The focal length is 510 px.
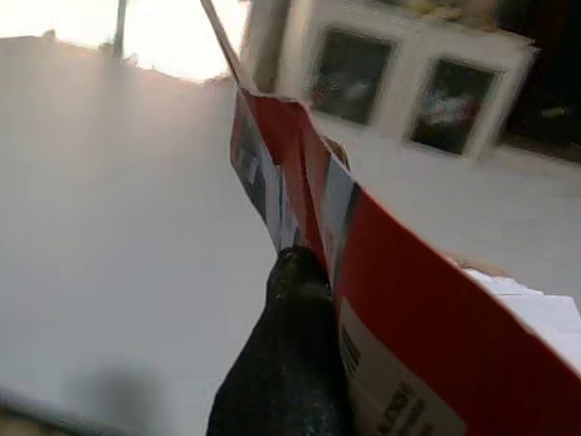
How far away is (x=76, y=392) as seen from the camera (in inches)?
9.60

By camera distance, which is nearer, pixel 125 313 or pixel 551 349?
pixel 551 349

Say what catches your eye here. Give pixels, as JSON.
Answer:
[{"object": "wrapper", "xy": [426, 366]}]

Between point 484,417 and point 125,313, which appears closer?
point 484,417

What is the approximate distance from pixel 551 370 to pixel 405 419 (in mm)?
17

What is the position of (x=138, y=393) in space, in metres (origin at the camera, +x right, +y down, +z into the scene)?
(-0.075, 0.087, 0.251)

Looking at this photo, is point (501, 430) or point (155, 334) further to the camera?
point (155, 334)

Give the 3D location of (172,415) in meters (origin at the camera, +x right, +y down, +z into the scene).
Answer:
(-0.057, 0.095, 0.244)

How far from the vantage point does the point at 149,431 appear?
23.3 centimetres

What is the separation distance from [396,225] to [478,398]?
0.022 m

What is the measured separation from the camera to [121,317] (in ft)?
0.969

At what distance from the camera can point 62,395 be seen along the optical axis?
241 millimetres

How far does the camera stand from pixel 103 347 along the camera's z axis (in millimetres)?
272

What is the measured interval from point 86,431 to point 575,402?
22.8 centimetres

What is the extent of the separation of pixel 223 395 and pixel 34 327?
0.823 ft

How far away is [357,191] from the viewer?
2.44 inches

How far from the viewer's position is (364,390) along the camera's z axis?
0.060 m

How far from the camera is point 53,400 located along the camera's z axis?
9.36 inches
